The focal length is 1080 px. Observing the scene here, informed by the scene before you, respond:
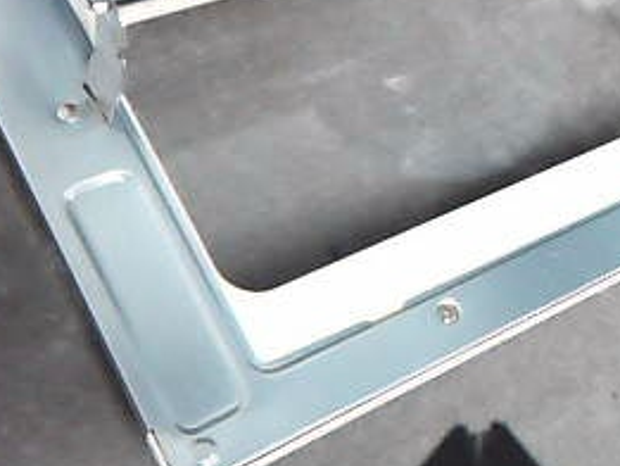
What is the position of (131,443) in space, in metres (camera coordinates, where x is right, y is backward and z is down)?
(-0.048, -0.314, 0.058)

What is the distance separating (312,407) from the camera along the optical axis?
0.919ft

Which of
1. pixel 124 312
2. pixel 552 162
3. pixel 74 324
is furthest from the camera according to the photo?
pixel 552 162

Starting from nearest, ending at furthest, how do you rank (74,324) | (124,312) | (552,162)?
(124,312)
(74,324)
(552,162)

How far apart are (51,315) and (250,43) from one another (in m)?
0.113

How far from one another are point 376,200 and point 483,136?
0.049 m

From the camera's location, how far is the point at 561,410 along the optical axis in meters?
0.343

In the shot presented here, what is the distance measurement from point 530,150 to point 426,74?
0.046 metres

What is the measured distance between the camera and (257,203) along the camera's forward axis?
34.9cm

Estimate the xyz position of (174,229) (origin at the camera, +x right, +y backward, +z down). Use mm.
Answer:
(-35, -292, -1)

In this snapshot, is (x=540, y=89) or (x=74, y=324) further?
(x=540, y=89)

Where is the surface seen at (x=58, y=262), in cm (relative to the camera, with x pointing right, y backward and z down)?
(-7.2, -33.0, 0.8)

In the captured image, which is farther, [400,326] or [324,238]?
[324,238]

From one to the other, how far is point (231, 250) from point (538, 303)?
0.097 metres

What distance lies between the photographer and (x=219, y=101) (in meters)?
0.361

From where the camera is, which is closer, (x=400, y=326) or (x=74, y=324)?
(x=400, y=326)

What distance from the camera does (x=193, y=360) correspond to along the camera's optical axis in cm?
27.8

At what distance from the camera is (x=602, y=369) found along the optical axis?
351mm

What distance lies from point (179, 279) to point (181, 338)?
1.6 cm

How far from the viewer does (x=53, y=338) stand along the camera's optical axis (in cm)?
32.1

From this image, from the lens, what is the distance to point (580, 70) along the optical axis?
39.7 centimetres

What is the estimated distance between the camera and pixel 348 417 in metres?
0.284

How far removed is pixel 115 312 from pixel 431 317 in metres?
0.083
